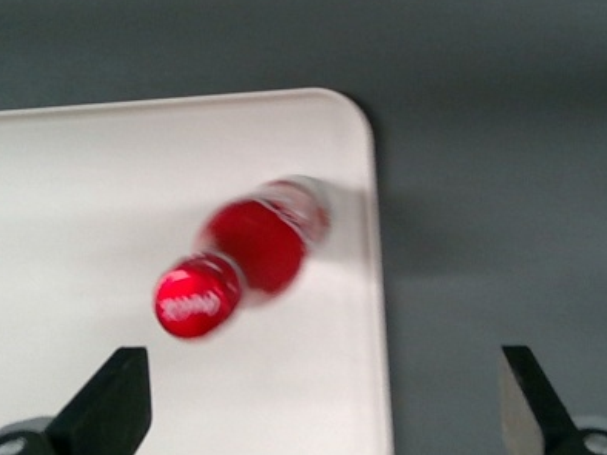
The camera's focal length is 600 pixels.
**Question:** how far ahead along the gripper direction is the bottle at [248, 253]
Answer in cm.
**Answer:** Approximately 9.0 cm.

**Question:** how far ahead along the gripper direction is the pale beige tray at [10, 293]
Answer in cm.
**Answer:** Approximately 23.9 cm.

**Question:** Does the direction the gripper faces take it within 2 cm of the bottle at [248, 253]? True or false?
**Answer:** False.

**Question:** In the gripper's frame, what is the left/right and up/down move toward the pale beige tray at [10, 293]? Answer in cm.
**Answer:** 22.8 cm to the left and 7.4 cm down.

